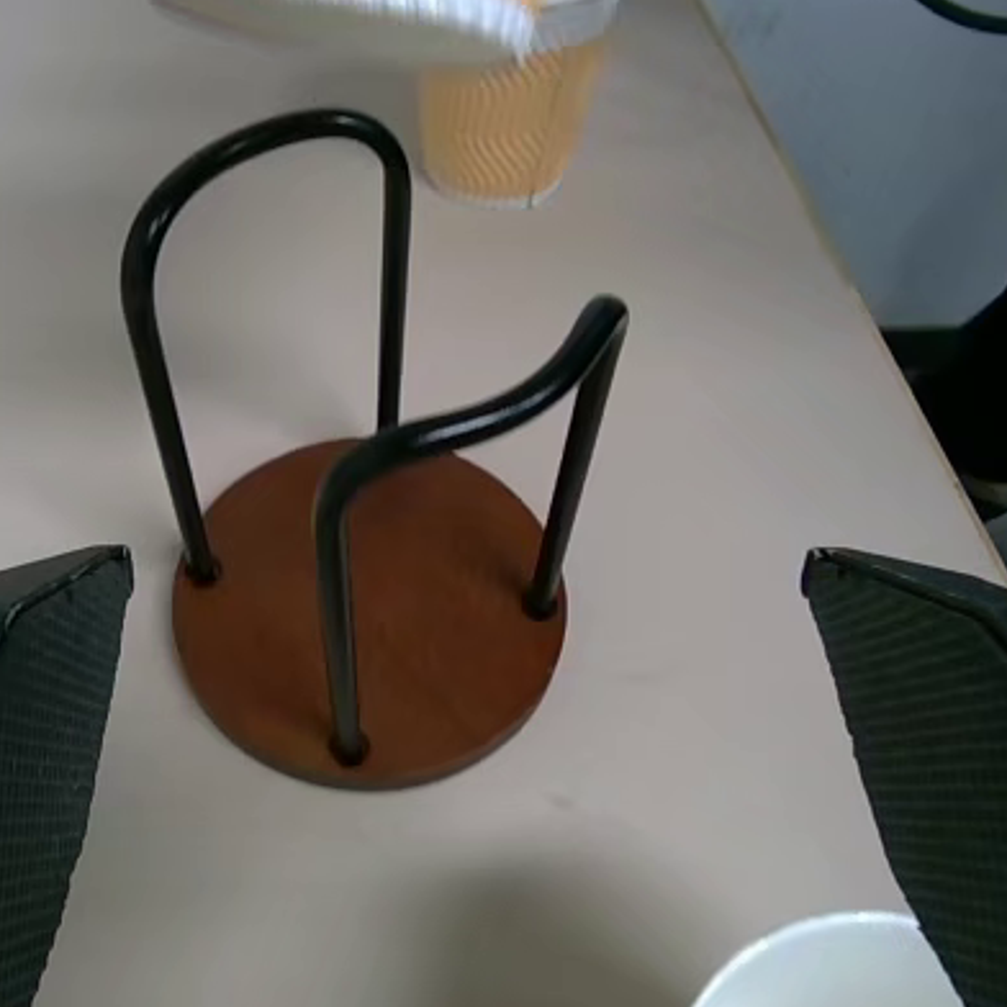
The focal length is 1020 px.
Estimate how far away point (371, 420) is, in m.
0.309
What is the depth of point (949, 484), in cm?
30.4
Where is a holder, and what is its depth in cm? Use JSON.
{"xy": [463, 628], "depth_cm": 26.3}
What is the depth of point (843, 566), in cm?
9.5
